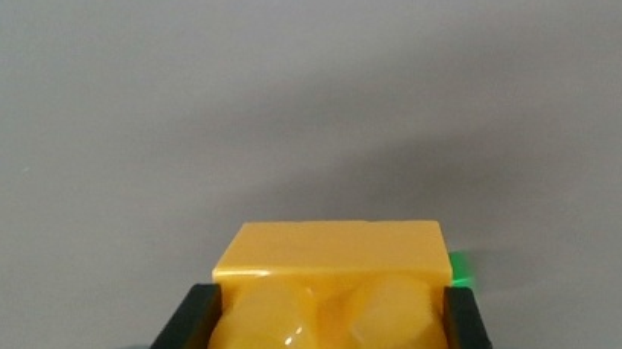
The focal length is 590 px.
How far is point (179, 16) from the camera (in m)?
0.379
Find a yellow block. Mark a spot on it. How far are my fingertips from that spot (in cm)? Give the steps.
Where the fingertips would meet: pixel (332, 313), depth ≈ 16.4 cm
Yellow block: pixel (325, 297), depth ≈ 15.5 cm
Forward = object depth - fingertip depth = 15.5 - 16.4 = -0.9 cm
Right of the fingertips ≈ -0.1 cm
Down from the fingertips ≈ -0.8 cm
Distance = sqrt(forward^2 + right^2 + down^2) = sqrt((-0.9)^2 + (-0.1)^2 + (-0.8)^2) = 1.2 cm
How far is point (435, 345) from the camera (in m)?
0.141
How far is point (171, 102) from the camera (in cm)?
39.1
